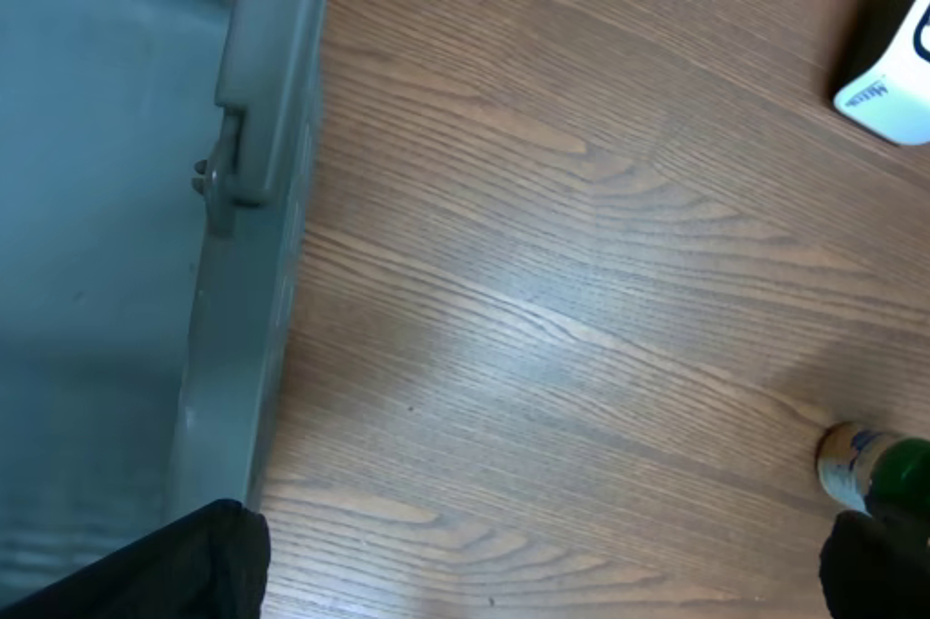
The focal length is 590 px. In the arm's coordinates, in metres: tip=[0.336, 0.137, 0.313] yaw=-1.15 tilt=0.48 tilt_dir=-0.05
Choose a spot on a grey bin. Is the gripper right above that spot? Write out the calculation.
Grey bin: at (128, 273)
Where the gripper would land: (432, 364)
Gap right in the image ≈ -0.185 m
Gap up in the image ≈ 0.059 m
Image right, in the arm's axes = (cos(yaw), sin(yaw)) = (cos(-1.15), sin(-1.15)) = (0.408, -0.913)
Image up, in the arm's axes = (-sin(yaw), cos(yaw)) = (0.913, 0.408)
Move = gap right × image right + gap up × image up = -0.185 × (0.408, -0.913) + 0.059 × (0.913, 0.408) = (-0.022, 0.193) m
Goal = tip + move = (0.336, 0.137) + (-0.022, 0.193) = (0.314, 0.330) m
Length of the move = √((-0.022)² + 0.193²) = 0.194 m
Lined up (within 0.02 m)? 0.194 ≥ 0.02, so no
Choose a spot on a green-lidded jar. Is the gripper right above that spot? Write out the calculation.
Green-lidded jar: at (903, 471)
Where the gripper would land: (432, 364)
Gap right in the image ≈ 0.311 m
Gap up in the image ≈ -0.070 m
Image right, in the arm's axes = (cos(yaw), sin(yaw)) = (cos(-1.15), sin(-1.15)) = (0.408, -0.913)
Image up, in the arm's axes = (-sin(yaw), cos(yaw)) = (0.913, 0.408)
Move = gap right × image right + gap up × image up = 0.311 × (0.408, -0.913) + (-0.070) × (0.913, 0.408) = (0.063, -0.313) m
Goal = tip + move = (0.336, 0.137) + (0.063, -0.313) = (0.399, -0.176) m
Length of the move = √(0.063² + (-0.313)²) = 0.319 m
Lined up (within 0.02 m)? 0.319 ≥ 0.02, so no
